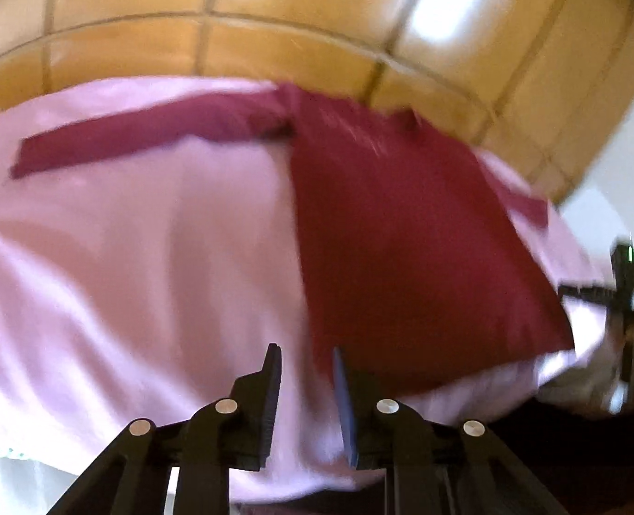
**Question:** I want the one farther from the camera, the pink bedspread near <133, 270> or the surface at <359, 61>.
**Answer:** the surface at <359, 61>

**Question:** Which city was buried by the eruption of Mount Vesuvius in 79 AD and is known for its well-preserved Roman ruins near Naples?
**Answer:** The city was Pompeii.

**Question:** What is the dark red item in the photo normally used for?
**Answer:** Being worn on the upper body

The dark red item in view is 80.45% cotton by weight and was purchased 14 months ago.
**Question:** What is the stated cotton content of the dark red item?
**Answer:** The stated cotton content is 80.45% by weight.

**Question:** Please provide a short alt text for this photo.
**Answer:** A dark red long-sleeved top lies spread out in front of a black two-fingered gripper.

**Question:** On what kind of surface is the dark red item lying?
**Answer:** It is lying on a surface covered with pink fabric.

